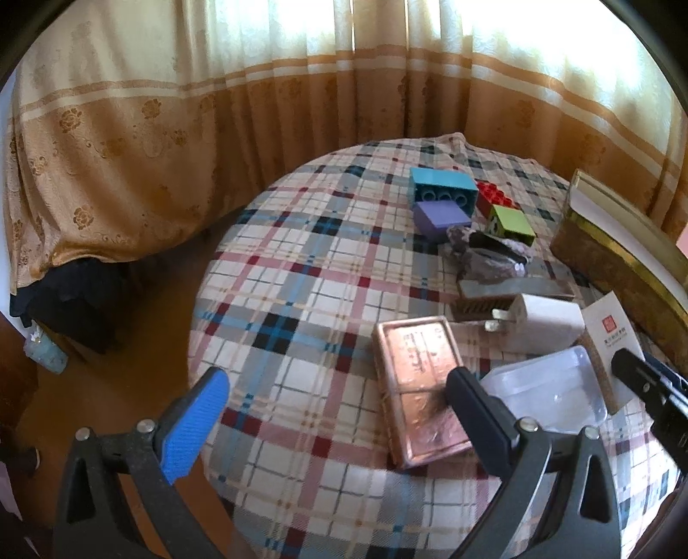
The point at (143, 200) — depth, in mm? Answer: 713 mm
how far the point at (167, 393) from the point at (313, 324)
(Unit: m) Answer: 0.908 m
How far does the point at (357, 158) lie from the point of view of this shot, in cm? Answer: 30.3 cm
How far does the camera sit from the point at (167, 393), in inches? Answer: 29.6 in
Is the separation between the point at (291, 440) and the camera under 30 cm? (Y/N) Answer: Y
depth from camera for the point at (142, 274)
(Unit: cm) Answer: 110.1 cm
